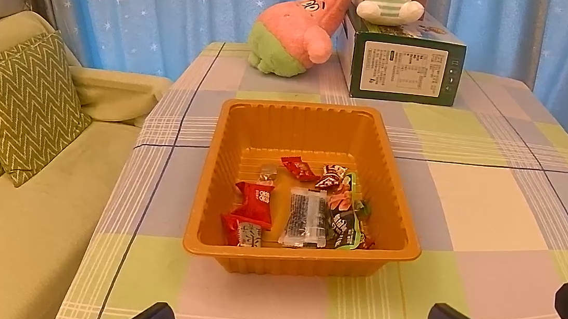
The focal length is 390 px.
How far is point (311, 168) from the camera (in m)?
0.522
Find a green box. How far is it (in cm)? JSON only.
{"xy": [411, 62], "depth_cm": 62.9}
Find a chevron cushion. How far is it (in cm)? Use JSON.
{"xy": [18, 98], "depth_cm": 88.6}
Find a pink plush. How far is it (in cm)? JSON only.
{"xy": [290, 39], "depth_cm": 65.7}
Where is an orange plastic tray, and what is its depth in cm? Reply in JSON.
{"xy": [255, 132], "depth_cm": 53.3}
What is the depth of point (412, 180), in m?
0.519
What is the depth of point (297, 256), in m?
0.332
